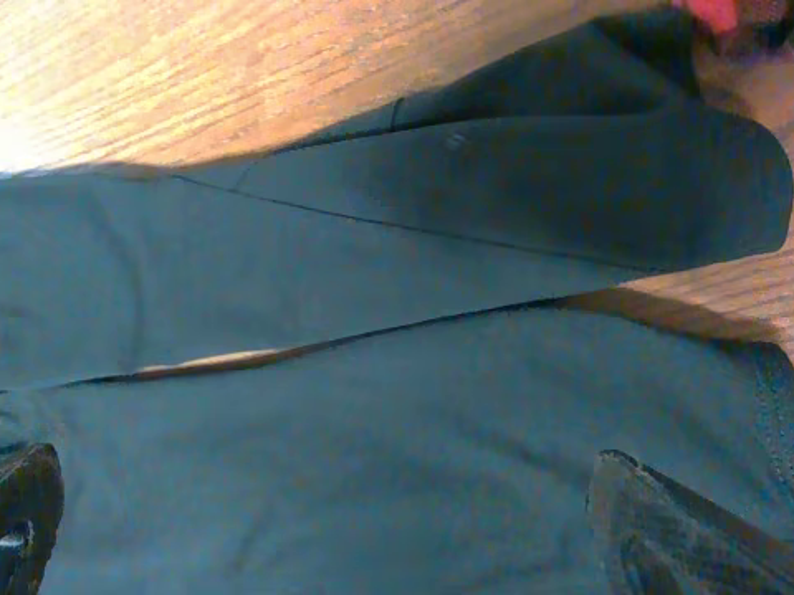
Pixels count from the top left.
Q: The dark fabric at pixel (368, 468): left or right of the hand?
A: right
